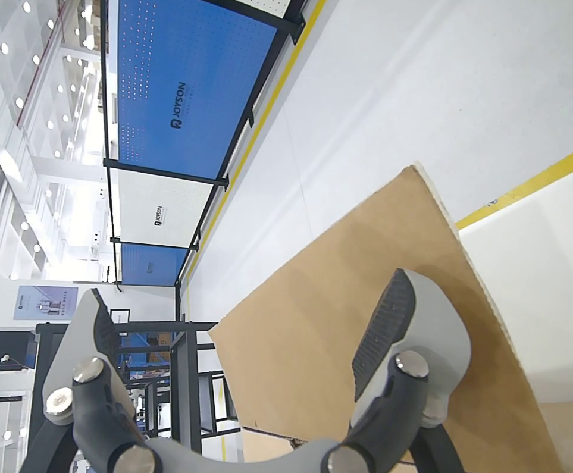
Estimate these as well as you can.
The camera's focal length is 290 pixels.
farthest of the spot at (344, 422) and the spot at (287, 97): spot at (287, 97)
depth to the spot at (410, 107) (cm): 112.2
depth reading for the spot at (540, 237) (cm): 23.2
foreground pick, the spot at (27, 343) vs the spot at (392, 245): spot at (392, 245)
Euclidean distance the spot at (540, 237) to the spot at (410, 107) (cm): 104.1
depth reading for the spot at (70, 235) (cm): 454.1
